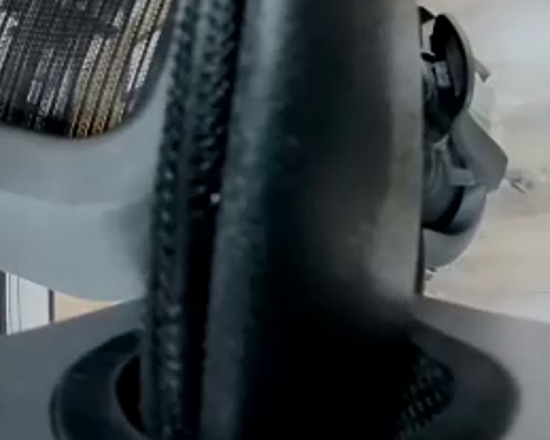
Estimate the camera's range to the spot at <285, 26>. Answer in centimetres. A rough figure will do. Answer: 10 centimetres
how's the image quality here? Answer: it's soft and blurry, with the middle very dark and the background much brighter.
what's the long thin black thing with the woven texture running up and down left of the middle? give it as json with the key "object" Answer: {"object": "braided cable or cable sleeve"}
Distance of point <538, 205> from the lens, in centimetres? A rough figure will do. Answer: 76 centimetres
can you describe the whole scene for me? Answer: a thick dark column fills the middle of the view, with a black woven-textured strand beside it and a dark rounded rim around its base. there's a grey-framed panel with a ribbed, mesh-like look at the upper left, and a black and grey mechanical-looking thing pokes out on the right. behind that is a pale, beige-ish background.
